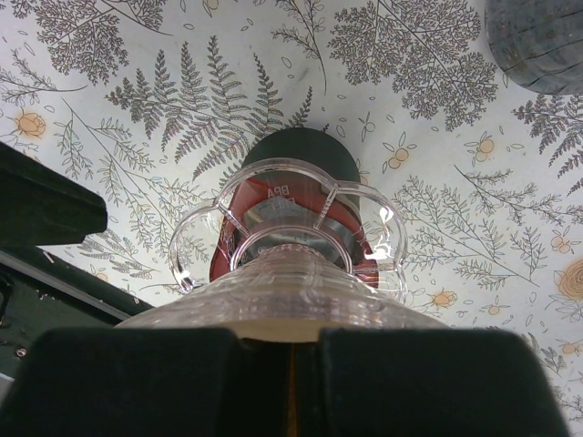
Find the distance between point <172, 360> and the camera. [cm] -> 3.2 centimeters
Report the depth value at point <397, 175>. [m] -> 0.268 meters
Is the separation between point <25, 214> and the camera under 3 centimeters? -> no
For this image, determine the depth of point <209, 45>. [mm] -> 236 millimeters
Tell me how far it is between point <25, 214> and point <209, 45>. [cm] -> 20.0 centimeters
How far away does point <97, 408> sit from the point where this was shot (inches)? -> 1.2 inches
